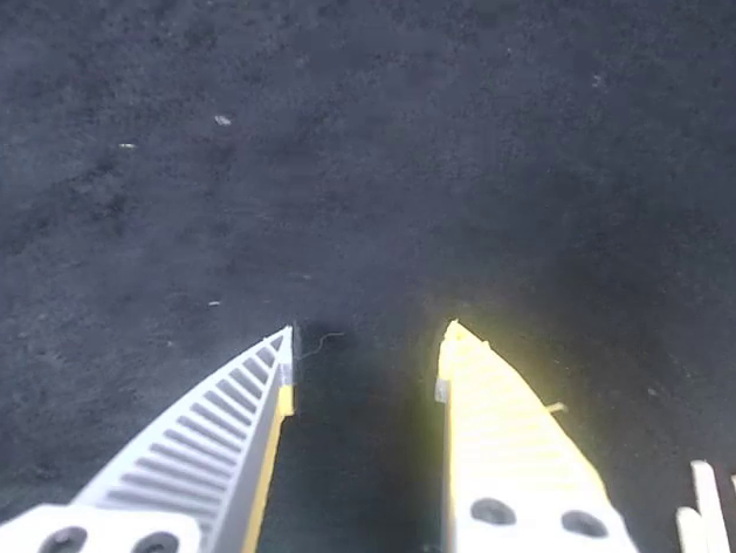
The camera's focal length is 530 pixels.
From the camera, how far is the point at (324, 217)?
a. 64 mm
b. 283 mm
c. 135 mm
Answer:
c
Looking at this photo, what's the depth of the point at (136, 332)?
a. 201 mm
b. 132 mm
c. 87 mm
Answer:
b
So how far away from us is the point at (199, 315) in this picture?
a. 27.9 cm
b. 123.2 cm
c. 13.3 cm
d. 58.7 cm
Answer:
c
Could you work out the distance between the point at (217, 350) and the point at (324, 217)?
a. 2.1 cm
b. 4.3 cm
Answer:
b
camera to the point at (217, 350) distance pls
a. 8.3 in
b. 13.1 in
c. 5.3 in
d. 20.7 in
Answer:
c
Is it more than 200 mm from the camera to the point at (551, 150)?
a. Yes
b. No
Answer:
b
